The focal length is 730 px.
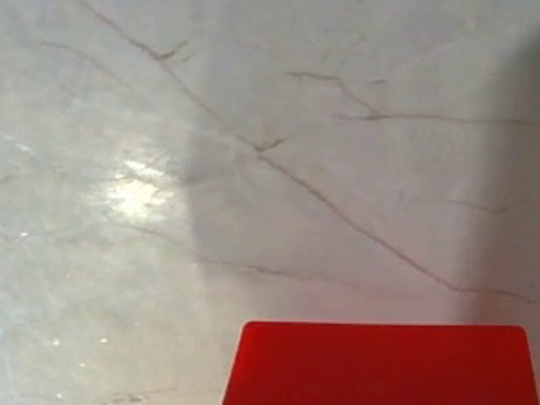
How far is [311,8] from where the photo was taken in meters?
0.077

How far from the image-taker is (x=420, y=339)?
0.079m

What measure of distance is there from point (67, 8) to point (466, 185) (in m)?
0.048

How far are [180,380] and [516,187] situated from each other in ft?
0.179

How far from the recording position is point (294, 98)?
82 mm

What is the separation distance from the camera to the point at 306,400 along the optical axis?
73 mm

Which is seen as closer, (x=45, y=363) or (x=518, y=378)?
(x=518, y=378)

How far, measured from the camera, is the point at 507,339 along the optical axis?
0.078 m

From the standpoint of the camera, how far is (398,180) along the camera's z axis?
0.085 m

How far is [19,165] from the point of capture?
0.299 ft

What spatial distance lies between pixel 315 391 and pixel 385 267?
2.3 cm

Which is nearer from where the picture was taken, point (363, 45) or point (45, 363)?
point (363, 45)

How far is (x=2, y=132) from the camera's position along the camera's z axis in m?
0.089

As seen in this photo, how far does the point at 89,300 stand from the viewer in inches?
3.94

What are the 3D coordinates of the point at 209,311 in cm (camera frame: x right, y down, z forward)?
(-0.8, 1.5, 9.8)

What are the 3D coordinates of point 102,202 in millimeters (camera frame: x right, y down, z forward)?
(-20, 0, 92)

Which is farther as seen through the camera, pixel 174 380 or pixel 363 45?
pixel 174 380

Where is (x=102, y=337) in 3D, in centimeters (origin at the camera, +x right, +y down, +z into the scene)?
(-2.3, 1.9, 10.3)

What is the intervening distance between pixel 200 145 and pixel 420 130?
2.5 centimetres
